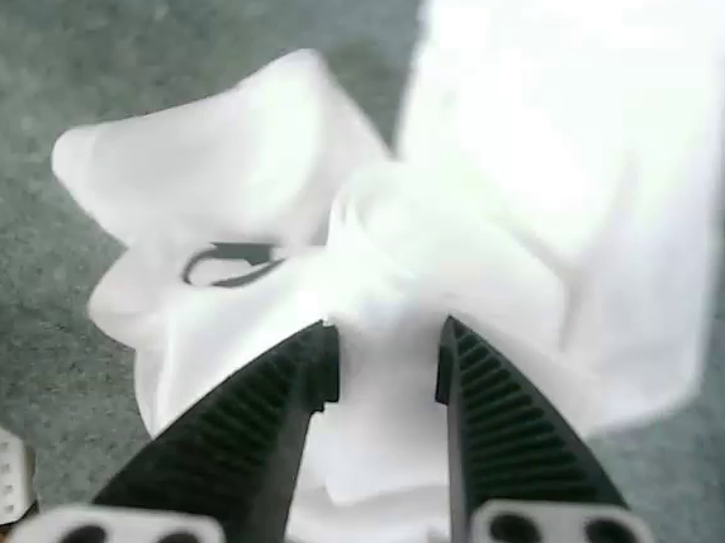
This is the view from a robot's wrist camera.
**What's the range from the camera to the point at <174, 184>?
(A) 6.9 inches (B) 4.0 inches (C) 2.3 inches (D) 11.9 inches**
A

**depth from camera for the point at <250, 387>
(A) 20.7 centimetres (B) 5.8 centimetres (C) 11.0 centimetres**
C

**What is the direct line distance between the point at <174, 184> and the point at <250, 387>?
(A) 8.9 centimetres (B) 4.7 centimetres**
A

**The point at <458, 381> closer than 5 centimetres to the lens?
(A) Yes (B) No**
B

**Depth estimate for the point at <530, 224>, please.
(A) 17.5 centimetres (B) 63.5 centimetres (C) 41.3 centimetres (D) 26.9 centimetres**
A

